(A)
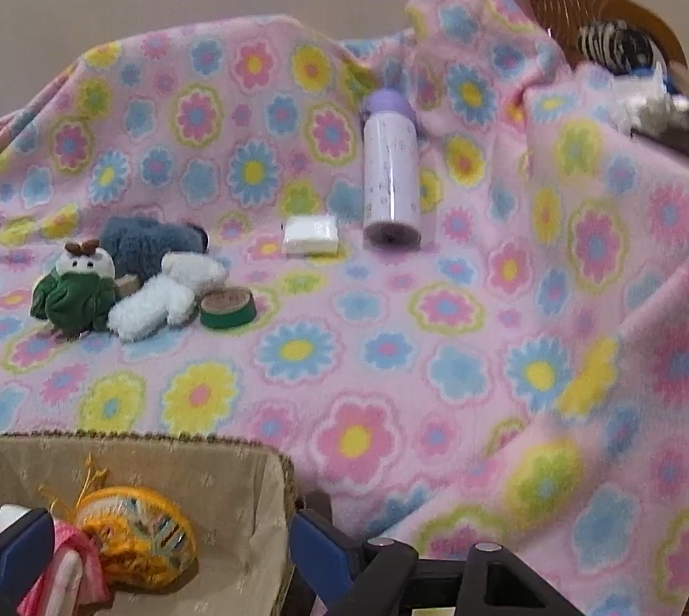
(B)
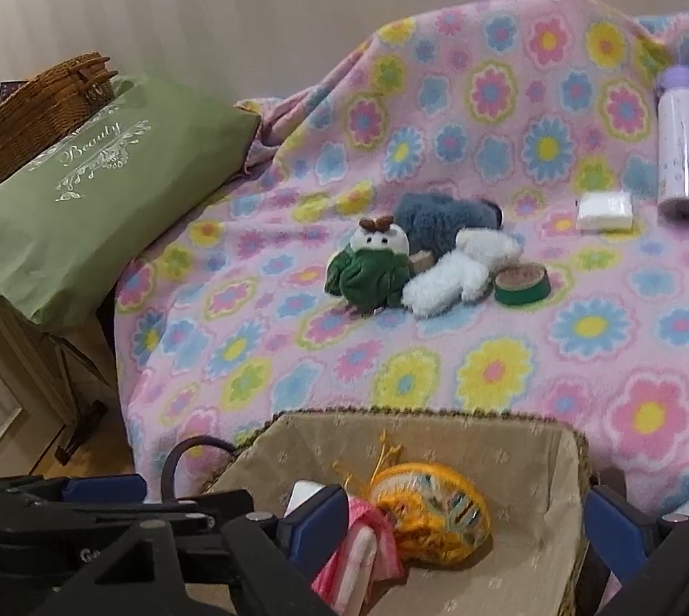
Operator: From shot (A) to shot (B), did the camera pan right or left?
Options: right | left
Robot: left
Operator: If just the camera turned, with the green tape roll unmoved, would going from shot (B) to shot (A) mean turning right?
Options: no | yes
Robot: yes
